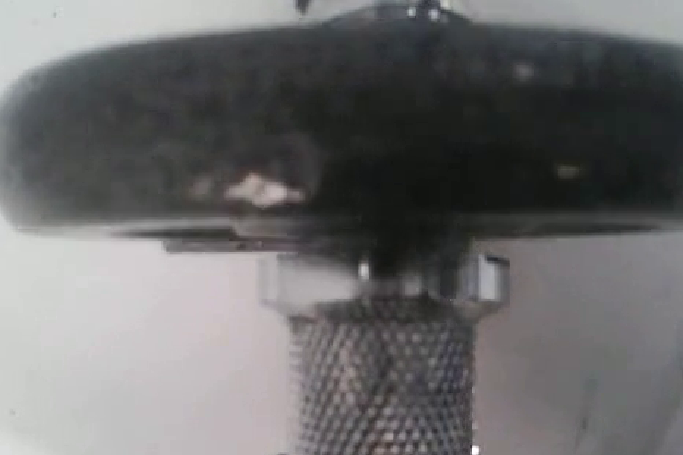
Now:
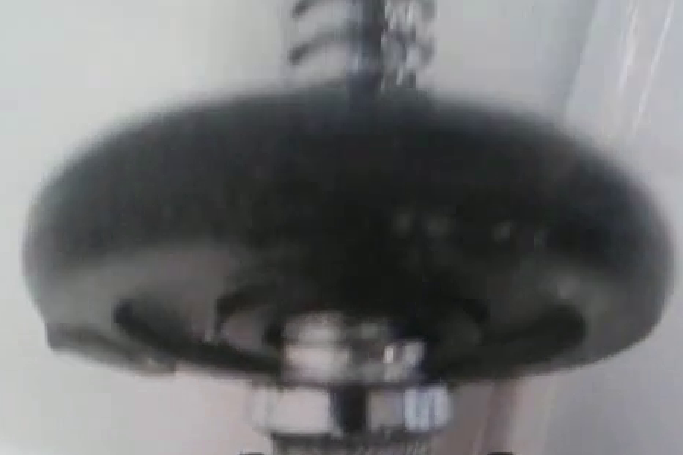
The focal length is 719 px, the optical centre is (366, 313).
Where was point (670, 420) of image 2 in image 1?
out of view
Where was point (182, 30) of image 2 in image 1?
out of view
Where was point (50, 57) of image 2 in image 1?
out of view
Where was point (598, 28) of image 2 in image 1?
out of view
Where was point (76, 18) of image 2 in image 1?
out of view
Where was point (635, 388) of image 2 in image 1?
out of view
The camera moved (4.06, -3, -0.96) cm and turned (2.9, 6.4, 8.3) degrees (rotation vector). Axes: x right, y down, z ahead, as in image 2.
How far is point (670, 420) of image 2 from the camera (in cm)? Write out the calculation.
Same point in image 1: out of view, so can't triangulate
Depth by eye ~ 16.9 cm
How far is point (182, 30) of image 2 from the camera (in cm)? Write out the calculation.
Same point in image 1: out of view, so can't triangulate
Depth by eye ~ 16.2 cm
